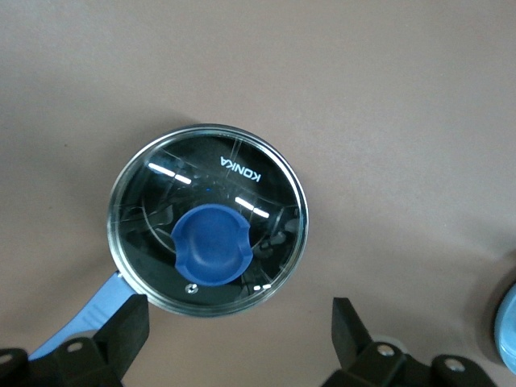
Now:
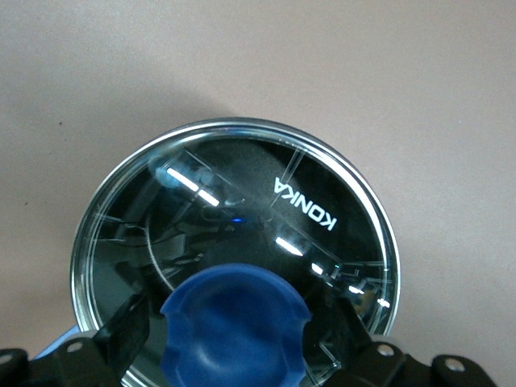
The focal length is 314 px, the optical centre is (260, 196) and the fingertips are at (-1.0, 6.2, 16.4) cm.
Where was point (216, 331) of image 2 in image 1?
[202, 246]
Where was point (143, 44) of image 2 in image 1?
[115, 79]
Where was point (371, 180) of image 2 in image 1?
[293, 148]
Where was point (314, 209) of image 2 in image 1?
[246, 171]
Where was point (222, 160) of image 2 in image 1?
[187, 151]
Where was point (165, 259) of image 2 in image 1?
[162, 223]
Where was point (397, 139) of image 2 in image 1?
[305, 117]
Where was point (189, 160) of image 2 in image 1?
[166, 156]
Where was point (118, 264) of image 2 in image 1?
[128, 234]
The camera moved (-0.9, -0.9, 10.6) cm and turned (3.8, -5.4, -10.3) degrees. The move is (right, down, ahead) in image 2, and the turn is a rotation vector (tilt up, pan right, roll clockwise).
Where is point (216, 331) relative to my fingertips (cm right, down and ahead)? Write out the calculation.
In image 1: (202, 246)
Lens distortion: small
With the camera's turn undone = (202, 246) rotated by (-3.8, 5.4, 10.3) degrees = (222, 258)
Shift in y = 258 - 331 = -73 px
Pixels from centre = 258 - 196 = 62 px
Depth = (focal length * move down - pixels from centre * move ahead) / shift = (314 * (-0.9) - 62 * 10.6) / (-73) = (-282.6 - 657.2) / (-73) = -939.8 / (-73) = 12.9 cm
Right of the camera = (x - centre x) * depth / focal length = (216 - 260) * 12.9 / 314 = -1.8 cm
Down from the camera = (y - centre y) * depth / focal length = (331 - 196) * 12.9 / 314 = 5.5 cm
From the fingertips = (right, down, depth) - fingertips = (-1.8, 5.5, 12.9) - (-1.0, 6.2, 16.4) = (-0.8, -0.7, -3.5) cm
Between the fingers? maybe
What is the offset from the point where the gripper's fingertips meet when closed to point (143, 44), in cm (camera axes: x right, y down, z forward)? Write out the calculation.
In image 1: (115, 79)
Lens distortion: small
With the camera's turn undone = (115, 79) rotated by (-3.8, 5.4, 10.3) degrees = (172, 86)
Shift in y = 86 - 44 = 42 px
Pixels from centre = 86 - 196 = -110 px
Depth = (focal length * move down - pixels from centre * move ahead) / shift = (314 * (-0.9) - (-110) * 10.6) / 42 = (-282.6 - (-1166)) / 42 = 883.4 / 42 = 21.0 cm
Right of the camera: about -8.0 cm
Down from the camera: about -10.4 cm
From the fingertips = (right, down, depth) - fingertips = (-8.0, -10.4, 21.0) - (-1.0, 6.2, 16.4) = (-7.0, -16.6, 4.6) cm
Between the fingers? no
